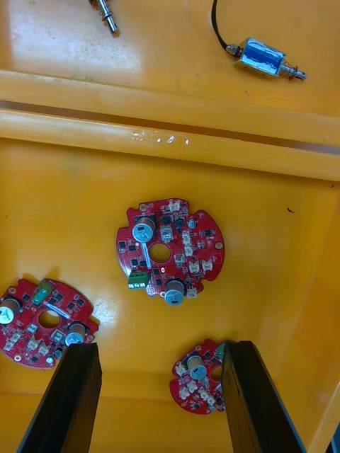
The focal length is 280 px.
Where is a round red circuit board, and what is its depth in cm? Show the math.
Position in the image: (196, 248)
Endpoints: (117, 248), (224, 248)
Apparent span = 224 − 117 = 107 px
Real span ≈ 9.0 cm
Distance from the camera = focal length × real span / apparent span = 280 × 9.0 / 107 = 23.6 cm
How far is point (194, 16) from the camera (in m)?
0.19
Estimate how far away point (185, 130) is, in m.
0.15
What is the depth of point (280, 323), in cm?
27.8
